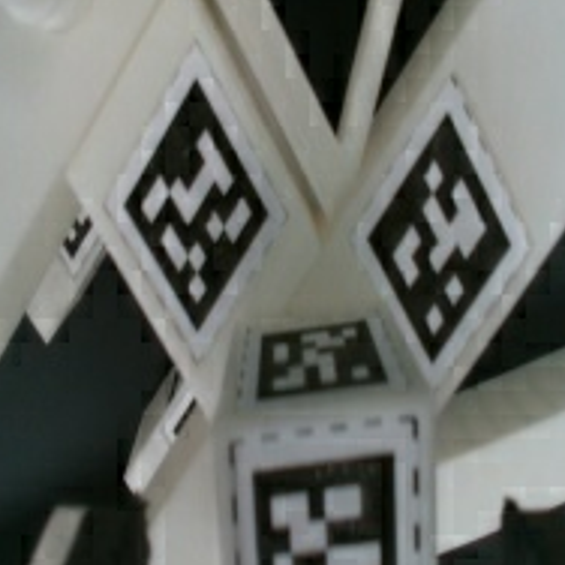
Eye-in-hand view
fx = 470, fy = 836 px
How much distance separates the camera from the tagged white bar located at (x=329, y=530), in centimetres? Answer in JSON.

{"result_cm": 6.7}

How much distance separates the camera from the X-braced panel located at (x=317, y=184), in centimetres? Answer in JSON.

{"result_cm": 9.3}

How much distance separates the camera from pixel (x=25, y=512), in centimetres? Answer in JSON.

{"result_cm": 21.2}

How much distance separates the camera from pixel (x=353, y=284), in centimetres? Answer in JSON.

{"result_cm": 9.3}

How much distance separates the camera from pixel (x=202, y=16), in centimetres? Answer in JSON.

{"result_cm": 8.7}

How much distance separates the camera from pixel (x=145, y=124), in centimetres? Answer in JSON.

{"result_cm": 9.0}

